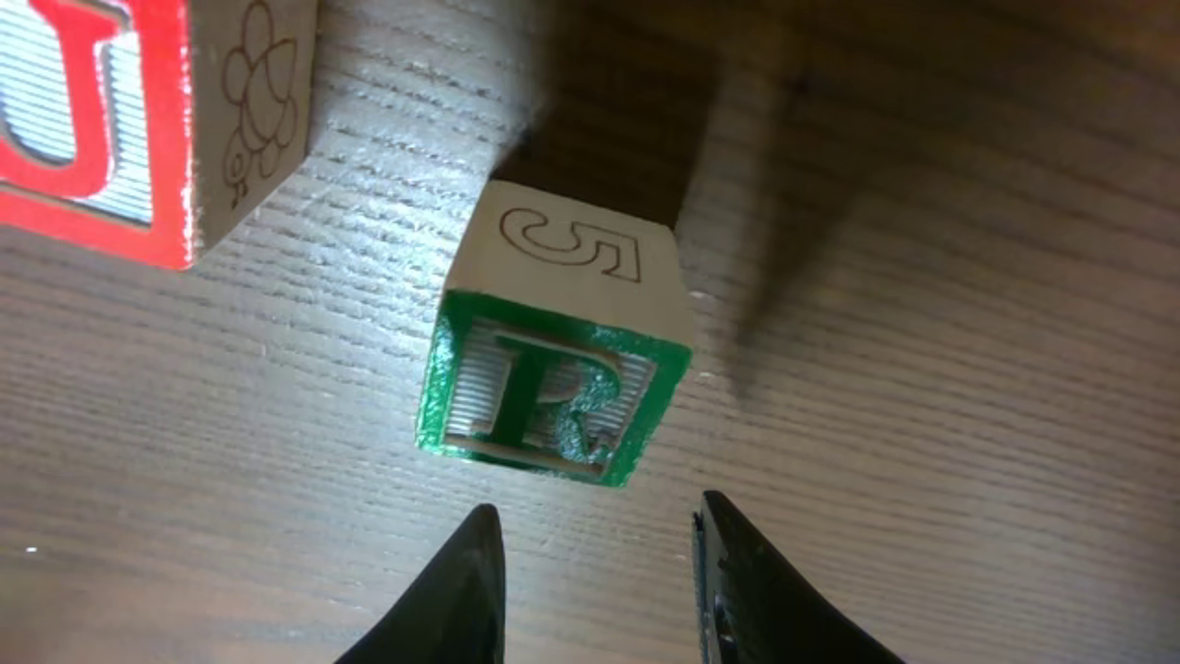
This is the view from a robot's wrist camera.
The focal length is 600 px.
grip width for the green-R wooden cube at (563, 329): 0.029 m
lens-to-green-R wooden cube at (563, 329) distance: 0.068 m
